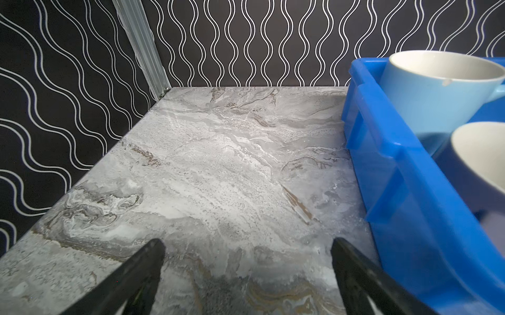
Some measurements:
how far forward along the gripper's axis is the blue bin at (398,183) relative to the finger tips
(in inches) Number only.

1.5

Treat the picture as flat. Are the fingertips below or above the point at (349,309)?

above

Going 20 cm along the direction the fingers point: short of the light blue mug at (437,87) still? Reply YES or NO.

NO

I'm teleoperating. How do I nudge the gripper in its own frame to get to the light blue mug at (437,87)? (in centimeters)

right: 15.9, up: 6.4, forward: 8.8

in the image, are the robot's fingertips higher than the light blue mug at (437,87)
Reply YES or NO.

NO

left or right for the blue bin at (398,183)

right

